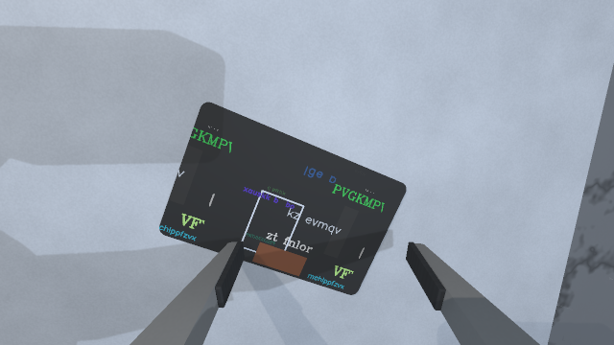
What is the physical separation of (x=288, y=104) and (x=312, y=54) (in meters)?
0.020

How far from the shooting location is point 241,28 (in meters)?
0.079

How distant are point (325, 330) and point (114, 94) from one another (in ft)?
0.413

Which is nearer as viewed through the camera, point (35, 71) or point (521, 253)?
point (35, 71)

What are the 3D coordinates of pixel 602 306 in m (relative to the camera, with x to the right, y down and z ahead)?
(0.150, 0.068, 0.115)

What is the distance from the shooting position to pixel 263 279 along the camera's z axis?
0.312 ft

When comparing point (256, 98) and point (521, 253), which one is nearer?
point (256, 98)

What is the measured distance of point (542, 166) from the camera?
98 mm

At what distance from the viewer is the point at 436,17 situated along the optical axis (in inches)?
3.30

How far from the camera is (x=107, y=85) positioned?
78 millimetres

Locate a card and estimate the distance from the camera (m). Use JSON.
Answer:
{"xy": [279, 201], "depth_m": 0.089}

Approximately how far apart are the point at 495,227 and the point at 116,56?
164 mm

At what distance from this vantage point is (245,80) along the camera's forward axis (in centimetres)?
8.1

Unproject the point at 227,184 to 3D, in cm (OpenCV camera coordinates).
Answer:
(-3.0, 0.5, 8.6)

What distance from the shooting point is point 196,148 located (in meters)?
0.083

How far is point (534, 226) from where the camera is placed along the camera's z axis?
0.103 metres

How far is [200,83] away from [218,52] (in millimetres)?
13
